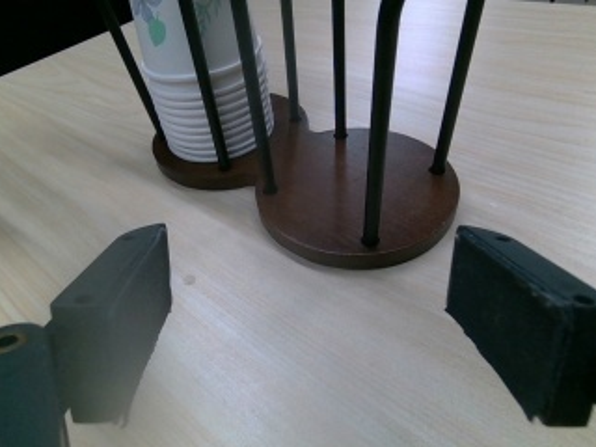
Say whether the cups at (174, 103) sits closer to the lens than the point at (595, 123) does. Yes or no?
Yes.
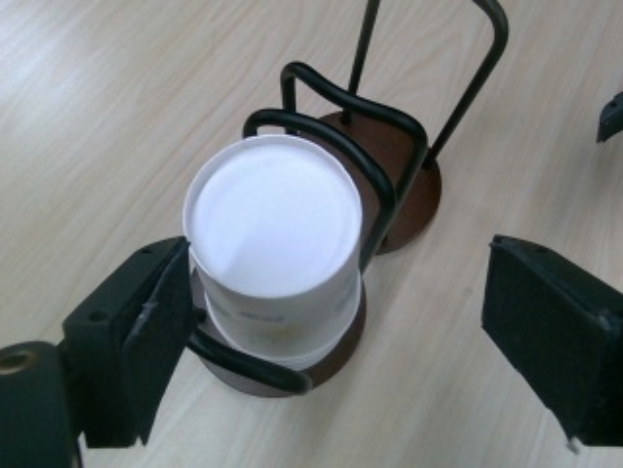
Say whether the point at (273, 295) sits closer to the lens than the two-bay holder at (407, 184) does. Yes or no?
Yes.
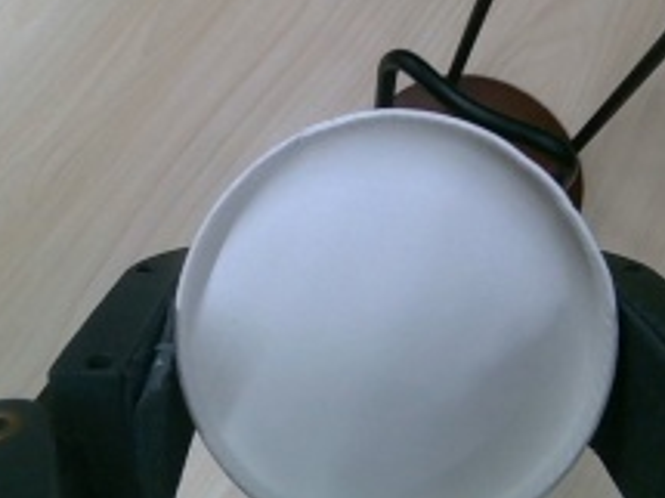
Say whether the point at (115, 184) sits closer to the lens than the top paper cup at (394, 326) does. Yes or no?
No.
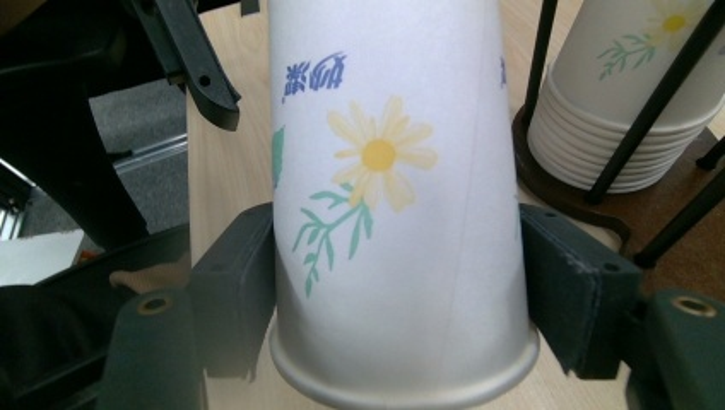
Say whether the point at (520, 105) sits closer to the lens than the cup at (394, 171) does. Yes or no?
No.
